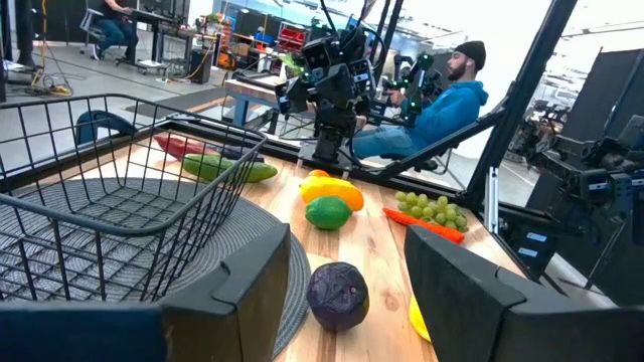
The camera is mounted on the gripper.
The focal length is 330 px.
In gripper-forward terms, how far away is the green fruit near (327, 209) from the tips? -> 34.4 centimetres from the fingertips.
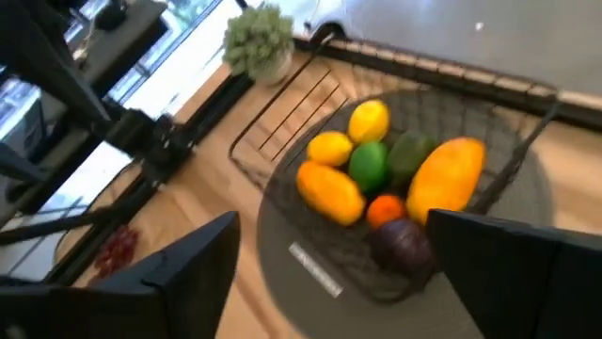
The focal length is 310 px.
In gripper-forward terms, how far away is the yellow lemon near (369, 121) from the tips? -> 31.8 centimetres from the fingertips.
